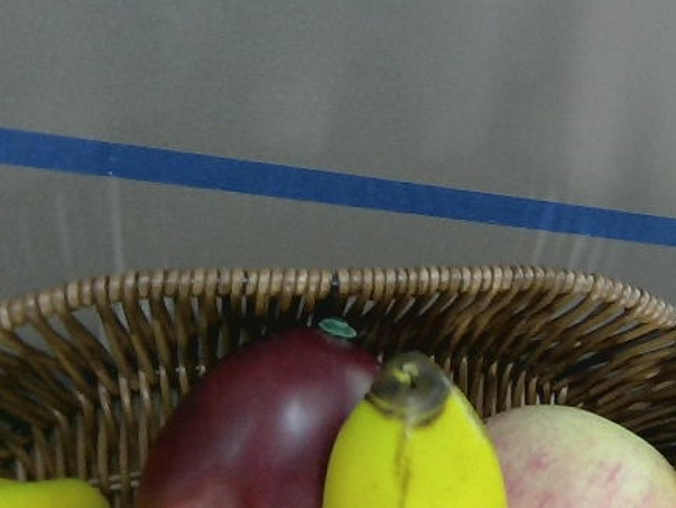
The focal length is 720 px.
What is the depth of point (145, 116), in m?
0.21
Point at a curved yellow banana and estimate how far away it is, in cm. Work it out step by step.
Position in the image: (415, 494)
Opposite edges: (326, 478), (502, 478)
Size in the image = 502 - 326 = 176 px
Actual size ~ 3.6 cm
Depth = focal length * actual size / size in the image = 720 * 3.6 / 176 = 14.7 cm
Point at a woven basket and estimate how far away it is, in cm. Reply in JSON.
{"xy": [58, 381], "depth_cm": 19.7}
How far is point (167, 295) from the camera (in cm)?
17.6
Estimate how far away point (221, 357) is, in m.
0.19
